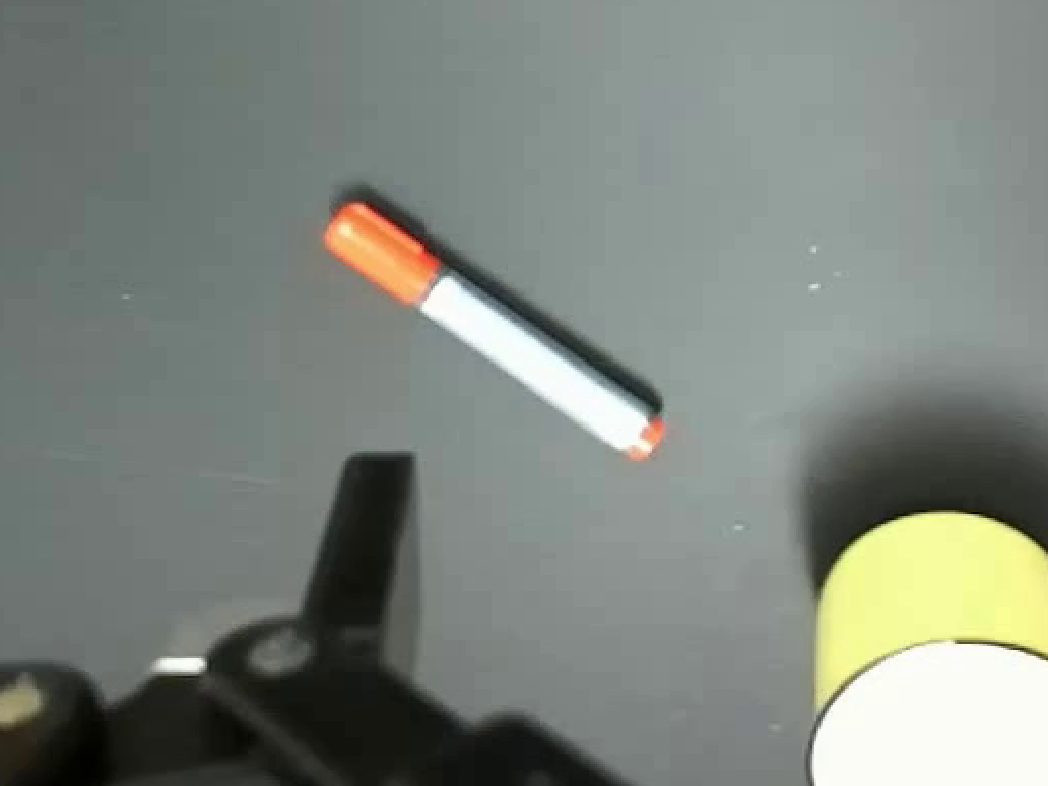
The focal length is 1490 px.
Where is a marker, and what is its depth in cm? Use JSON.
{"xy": [372, 246], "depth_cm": 49.1}
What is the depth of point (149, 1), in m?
0.478
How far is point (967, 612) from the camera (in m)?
0.463
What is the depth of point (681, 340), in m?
0.504
